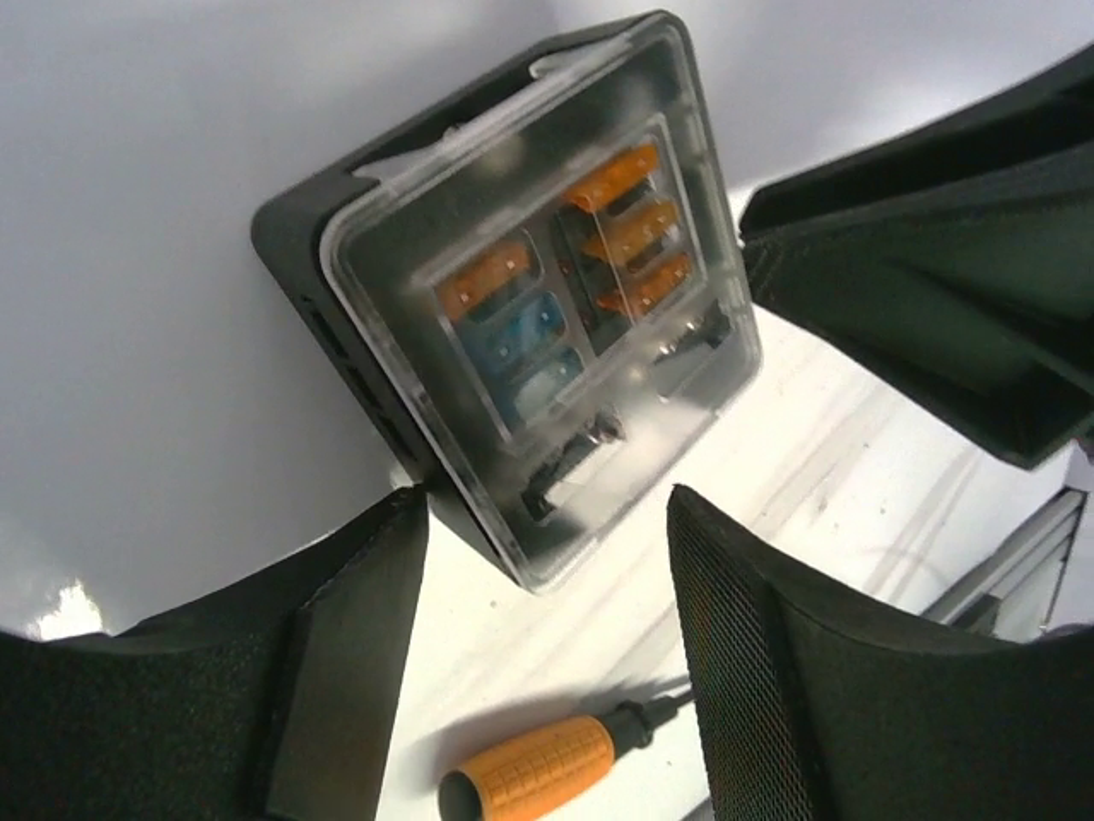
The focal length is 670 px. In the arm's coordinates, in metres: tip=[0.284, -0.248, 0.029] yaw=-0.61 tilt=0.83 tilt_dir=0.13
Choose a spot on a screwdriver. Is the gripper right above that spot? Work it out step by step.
Screwdriver: at (525, 777)
Spot straight below the gripper: (518, 493)
Error right in the image ≈ 0.003 m
Error up in the image ≈ -0.092 m
Image right, in the arm's axes = (cos(yaw), sin(yaw)) = (cos(-0.61), sin(-0.61)) = (0.820, -0.573)
Image up, in the arm's axes = (-sin(yaw), cos(yaw)) = (0.573, 0.820)
Move = error right × image right + error up × image up = 0.003 × (0.820, -0.573) + (-0.092) × (0.573, 0.820) = (-0.050, -0.077) m
New position = tip + move = (0.284, -0.248) + (-0.050, -0.077) = (0.234, -0.325) m
Length of the move = √((-0.050)² + (-0.077)²) = 0.092 m
Lined up (within 0.02 m)? 0.092 ≥ 0.02, so no
